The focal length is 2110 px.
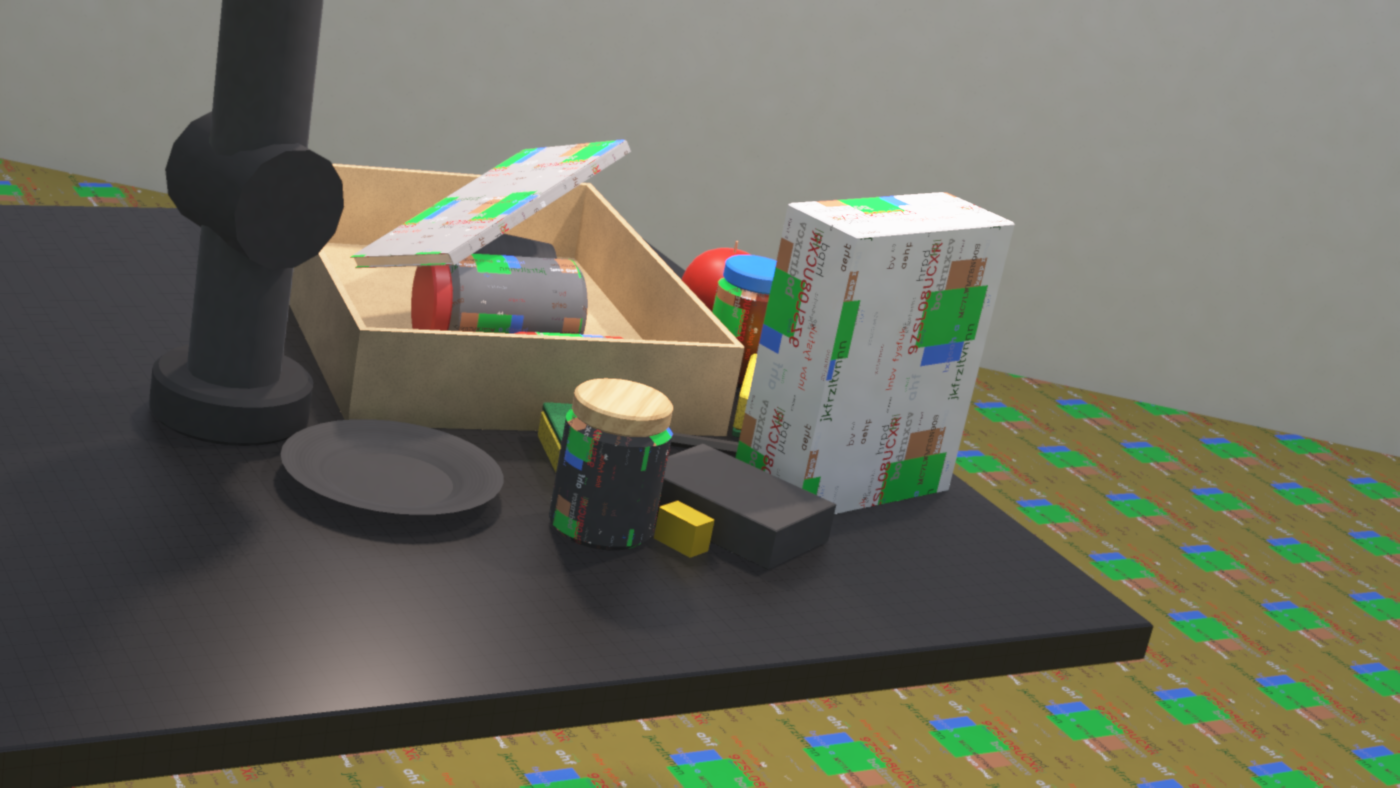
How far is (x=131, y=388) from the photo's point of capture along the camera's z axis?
152.3cm

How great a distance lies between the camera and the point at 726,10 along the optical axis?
155.18 inches

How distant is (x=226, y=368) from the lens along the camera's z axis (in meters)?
1.46

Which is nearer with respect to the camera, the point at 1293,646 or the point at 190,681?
the point at 190,681

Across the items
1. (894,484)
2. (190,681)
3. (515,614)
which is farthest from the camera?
(894,484)

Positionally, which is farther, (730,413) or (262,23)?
(730,413)

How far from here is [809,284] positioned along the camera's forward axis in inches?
58.24

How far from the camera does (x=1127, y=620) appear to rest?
146.9 cm

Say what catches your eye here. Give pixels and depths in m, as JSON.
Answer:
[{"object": "box", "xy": [873, 345], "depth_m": 1.497}, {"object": "plate", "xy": [392, 466], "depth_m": 1.472}]

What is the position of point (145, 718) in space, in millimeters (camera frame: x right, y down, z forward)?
(-296, 173, 1127)

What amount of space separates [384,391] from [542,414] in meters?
0.12

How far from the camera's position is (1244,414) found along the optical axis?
4096mm

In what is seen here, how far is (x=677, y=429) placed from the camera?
5.349ft

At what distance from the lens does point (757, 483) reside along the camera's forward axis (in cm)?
149.5

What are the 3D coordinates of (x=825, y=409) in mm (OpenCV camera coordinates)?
(89, 11, 1490)

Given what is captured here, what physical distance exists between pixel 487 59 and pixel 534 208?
242.3 centimetres

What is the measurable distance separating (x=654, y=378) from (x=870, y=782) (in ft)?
3.71

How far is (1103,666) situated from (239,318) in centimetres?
184.8
